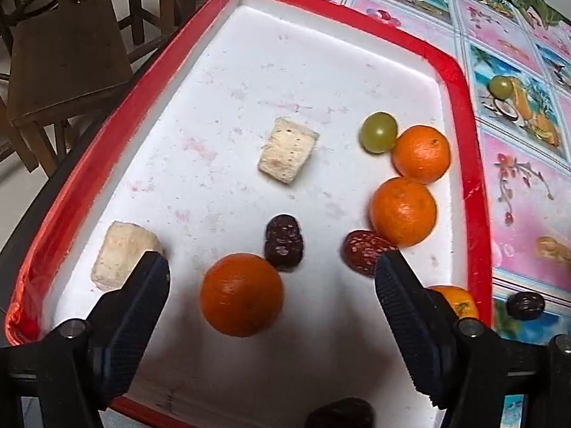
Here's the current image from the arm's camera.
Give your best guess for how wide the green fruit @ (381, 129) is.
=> 2 cm
